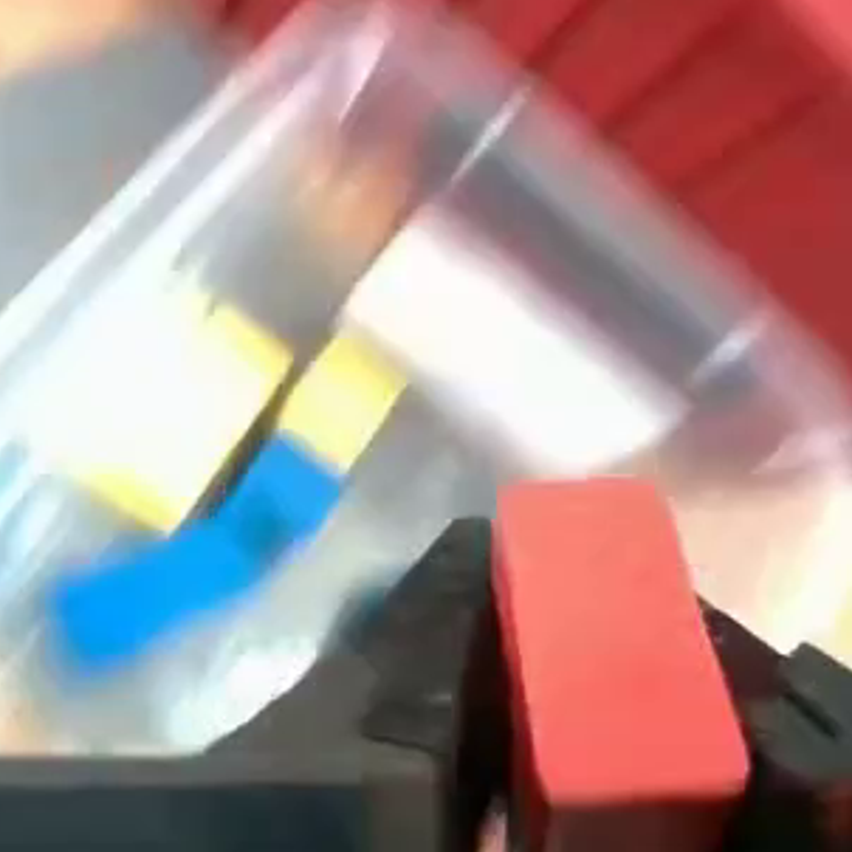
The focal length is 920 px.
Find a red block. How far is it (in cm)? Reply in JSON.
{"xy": [630, 749], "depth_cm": 6.2}
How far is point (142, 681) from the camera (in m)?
0.299
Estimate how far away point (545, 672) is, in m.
0.068
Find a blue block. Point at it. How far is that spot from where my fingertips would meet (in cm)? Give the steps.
Where the fingertips would meet: pixel (544, 564), depth ≈ 11.0 cm
Blue block: pixel (272, 512), depth ≈ 30.3 cm
Forward = object depth - fingertip depth = 30.3 - 11.0 = 19.3 cm
Right of the fingertips ≈ -7.2 cm
Down from the fingertips ≈ 1.6 cm
Distance = √(forward² + right² + down²) = √(19.3² + (-7.2)² + 1.6²) = 20.7 cm
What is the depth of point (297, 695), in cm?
6.7
